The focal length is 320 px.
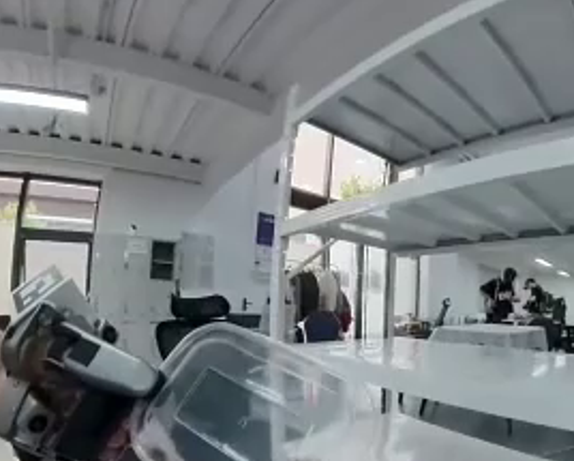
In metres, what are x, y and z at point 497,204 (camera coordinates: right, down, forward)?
(0.525, -0.092, 0.727)

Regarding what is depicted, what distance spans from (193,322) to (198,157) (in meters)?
3.06

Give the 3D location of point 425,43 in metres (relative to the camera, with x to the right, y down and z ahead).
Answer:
(0.311, -0.489, 0.758)

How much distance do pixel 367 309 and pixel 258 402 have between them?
5.62 m

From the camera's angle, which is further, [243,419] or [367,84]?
[367,84]

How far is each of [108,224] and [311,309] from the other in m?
2.87

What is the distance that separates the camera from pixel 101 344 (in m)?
0.24

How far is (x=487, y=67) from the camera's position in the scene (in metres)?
0.81

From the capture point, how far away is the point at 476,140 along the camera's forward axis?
3.874 feet

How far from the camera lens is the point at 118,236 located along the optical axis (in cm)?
362.0

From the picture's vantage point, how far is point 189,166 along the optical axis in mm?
4464

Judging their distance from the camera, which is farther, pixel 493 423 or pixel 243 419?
pixel 493 423

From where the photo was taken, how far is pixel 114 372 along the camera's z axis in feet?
0.73

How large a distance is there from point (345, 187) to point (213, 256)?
2614mm

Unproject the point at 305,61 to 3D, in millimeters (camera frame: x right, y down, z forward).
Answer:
(81, -1242, 2414)

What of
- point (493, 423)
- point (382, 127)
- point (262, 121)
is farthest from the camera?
point (262, 121)

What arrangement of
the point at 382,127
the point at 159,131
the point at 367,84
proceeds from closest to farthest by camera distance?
the point at 367,84 < the point at 382,127 < the point at 159,131

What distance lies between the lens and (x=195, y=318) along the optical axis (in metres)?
1.76

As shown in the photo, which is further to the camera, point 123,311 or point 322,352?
point 123,311

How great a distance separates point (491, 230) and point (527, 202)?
1.240 feet

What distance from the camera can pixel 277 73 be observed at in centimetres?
262.9

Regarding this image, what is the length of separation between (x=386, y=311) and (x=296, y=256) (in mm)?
3721

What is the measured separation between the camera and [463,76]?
2.863 ft
